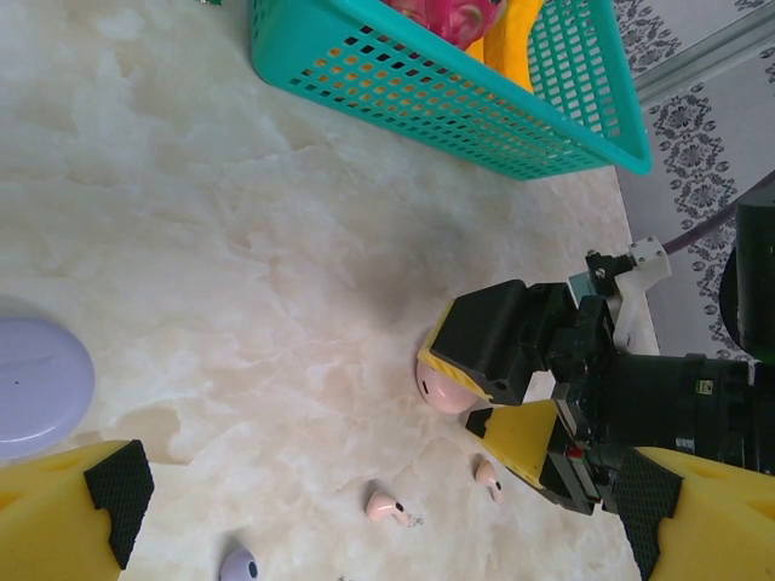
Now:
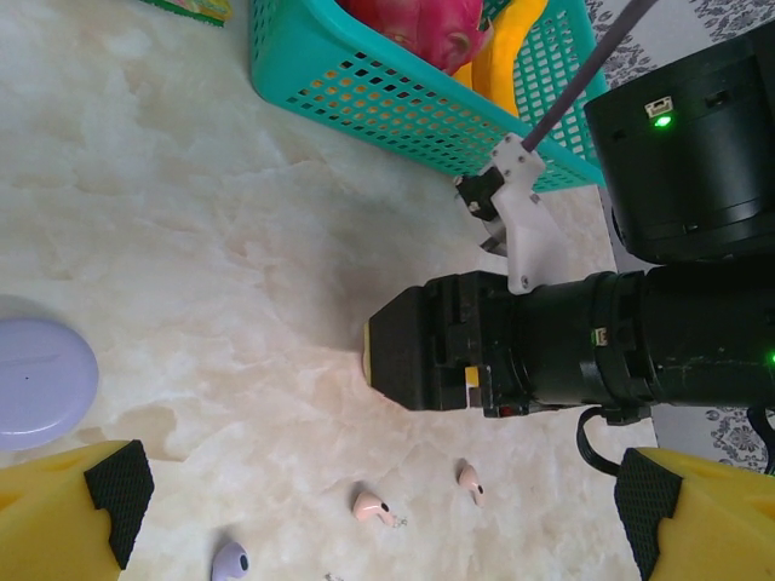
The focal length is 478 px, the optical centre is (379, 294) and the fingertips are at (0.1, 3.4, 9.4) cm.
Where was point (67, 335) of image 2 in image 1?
[60, 336]
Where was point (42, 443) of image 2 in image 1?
[39, 449]
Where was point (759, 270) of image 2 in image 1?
out of view
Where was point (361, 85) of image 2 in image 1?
[367, 63]
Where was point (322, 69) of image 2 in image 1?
[326, 47]
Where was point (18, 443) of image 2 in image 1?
[12, 451]
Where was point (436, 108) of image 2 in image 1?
[447, 86]
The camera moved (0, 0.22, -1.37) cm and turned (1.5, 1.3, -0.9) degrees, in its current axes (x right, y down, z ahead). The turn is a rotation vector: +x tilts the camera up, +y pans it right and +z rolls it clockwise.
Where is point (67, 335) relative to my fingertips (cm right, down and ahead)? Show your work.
Match in image 1: (60, 336)
Lens distortion: small
With the camera's turn undone = (60, 336) rotated by (-1.5, -1.3, 0.9) degrees = (43, 344)
Parallax in x = 43 - 67 = -24 px
Pixels from centre = 43 - 379 = -336 px
Depth = (focal length × move right - pixels from centre × move ahead) / parallax = (478 × 0 - (-336) × (-1.37)) / (-24) = (0 - 460.32) / (-24) = -460.32 / (-24) = 19.2 cm
Right of the camera ≈ -12.7 cm
Down from the camera ≈ 1.7 cm
Offset = (right, down, depth) - fingertips = (-12.7, 1.7, 19.2) - (0.1, 3.4, 9.4) = (-12.8, -1.7, 9.8) cm
Between the fingers? no
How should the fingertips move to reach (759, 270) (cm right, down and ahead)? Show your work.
Match in image 1: out of view, so can't triangulate
Depth ≈ 15.8 cm
Right of the camera ≈ 12.8 cm
Down from the camera ≈ -0.8 cm
Offset = (right, down, depth) - fingertips = (12.8, -0.8, 15.8) - (0.1, 3.4, 9.4) = (12.7, -4.2, 6.4) cm
Between the fingers? no
